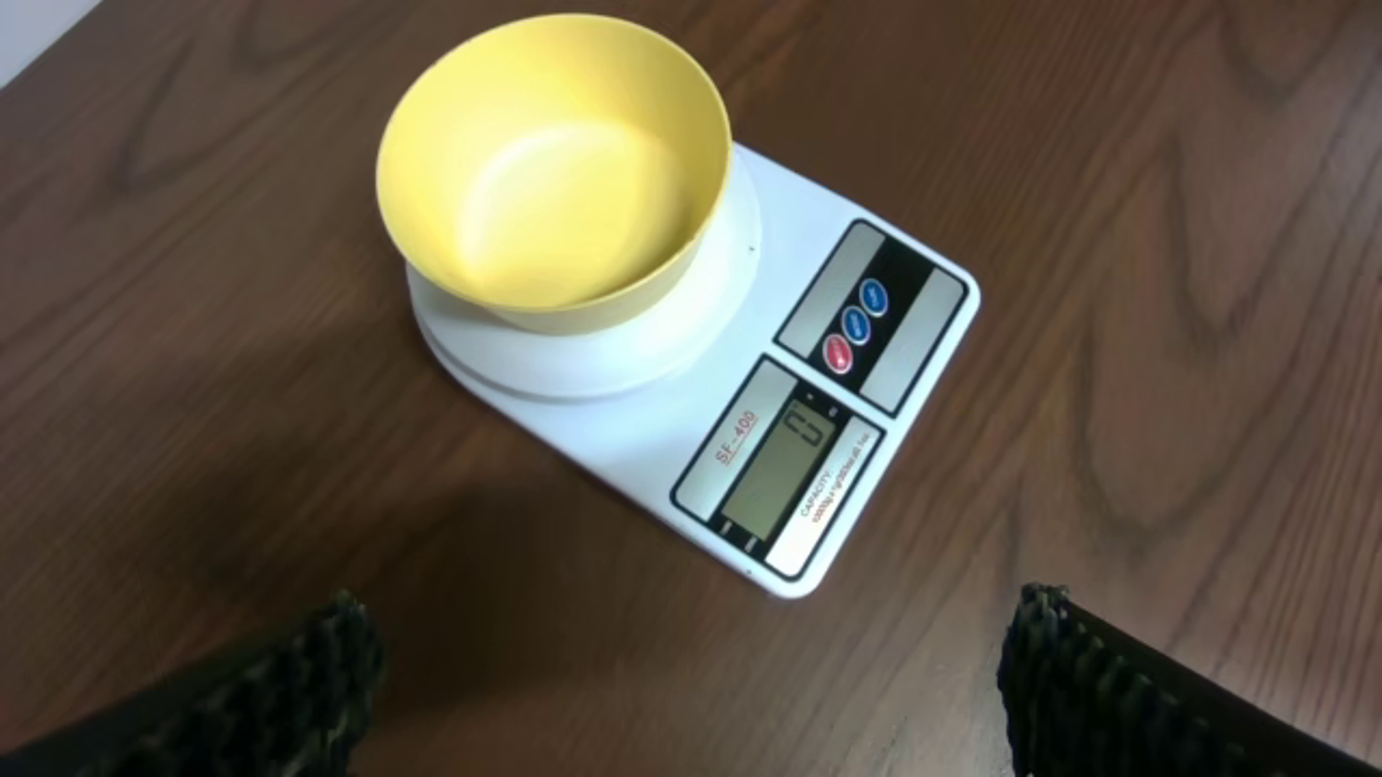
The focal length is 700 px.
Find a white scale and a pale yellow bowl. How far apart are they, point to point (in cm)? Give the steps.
White scale: pixel (730, 406), depth: about 26.4 cm
Pale yellow bowl: pixel (553, 150), depth: about 28.0 cm
Offset across the image: about 12.4 cm
Depth offset = 28.0 - 26.4 = 1.6 cm
Distance = sqrt(offset across the image^2 + depth offset^2) = sqrt(12.4^2 + 1.6^2) = 12.5 cm
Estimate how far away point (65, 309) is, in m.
0.317
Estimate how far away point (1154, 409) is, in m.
0.279
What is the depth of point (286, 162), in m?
0.340
